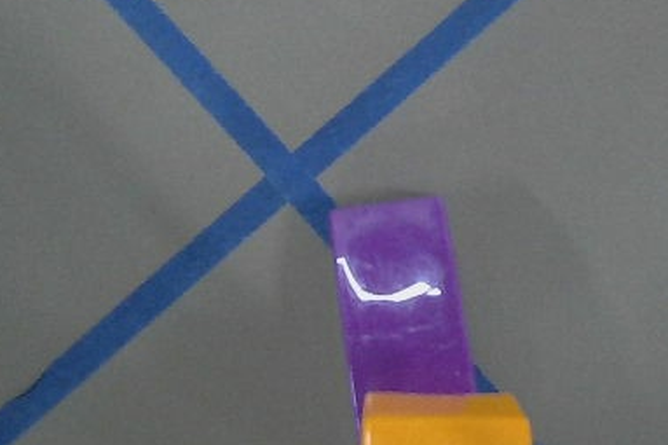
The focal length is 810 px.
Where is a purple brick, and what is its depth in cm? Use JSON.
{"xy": [391, 248], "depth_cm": 20.5}
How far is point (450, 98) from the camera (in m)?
0.234
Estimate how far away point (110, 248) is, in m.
0.231
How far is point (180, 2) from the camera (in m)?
0.231
